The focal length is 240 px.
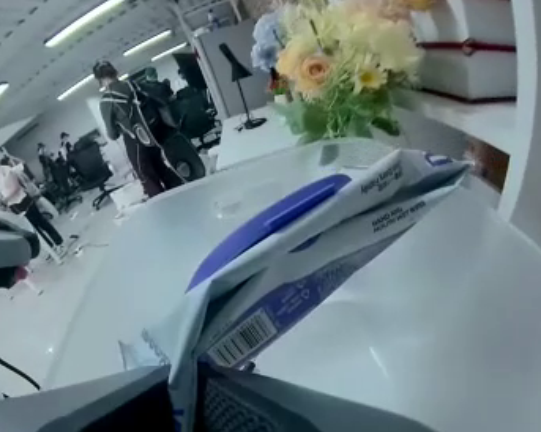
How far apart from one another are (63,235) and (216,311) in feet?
13.199

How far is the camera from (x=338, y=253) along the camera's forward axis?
12.2 centimetres

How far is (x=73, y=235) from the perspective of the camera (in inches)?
104.73

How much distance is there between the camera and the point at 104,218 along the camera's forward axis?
2.839 meters

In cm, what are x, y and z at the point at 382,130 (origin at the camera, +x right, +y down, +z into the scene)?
(12.1, -9.0, 25.9)

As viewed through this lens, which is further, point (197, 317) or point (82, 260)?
point (82, 260)

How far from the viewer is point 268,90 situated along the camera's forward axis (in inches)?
86.97

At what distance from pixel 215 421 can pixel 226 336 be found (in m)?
0.037

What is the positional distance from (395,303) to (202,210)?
27.8 cm

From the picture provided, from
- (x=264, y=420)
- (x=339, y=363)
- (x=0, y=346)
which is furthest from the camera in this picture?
(x=0, y=346)

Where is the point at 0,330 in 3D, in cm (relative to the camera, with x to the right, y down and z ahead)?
(-276.6, 118.1, 126.2)

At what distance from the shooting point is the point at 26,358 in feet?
3.411

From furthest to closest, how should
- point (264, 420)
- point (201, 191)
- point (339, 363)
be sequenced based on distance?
point (339, 363) > point (201, 191) > point (264, 420)

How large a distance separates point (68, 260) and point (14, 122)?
3742mm

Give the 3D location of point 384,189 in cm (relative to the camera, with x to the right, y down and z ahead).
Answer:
(6.0, -1.4, 13.0)

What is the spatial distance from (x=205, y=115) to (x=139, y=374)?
368.8 cm

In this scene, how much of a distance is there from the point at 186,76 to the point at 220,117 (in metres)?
1.394

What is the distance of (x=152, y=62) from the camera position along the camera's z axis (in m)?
3.700

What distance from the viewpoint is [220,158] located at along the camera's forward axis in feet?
3.768

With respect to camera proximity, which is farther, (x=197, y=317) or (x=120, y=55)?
(x=120, y=55)

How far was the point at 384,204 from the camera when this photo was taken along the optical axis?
132 mm

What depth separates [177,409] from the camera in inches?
3.00
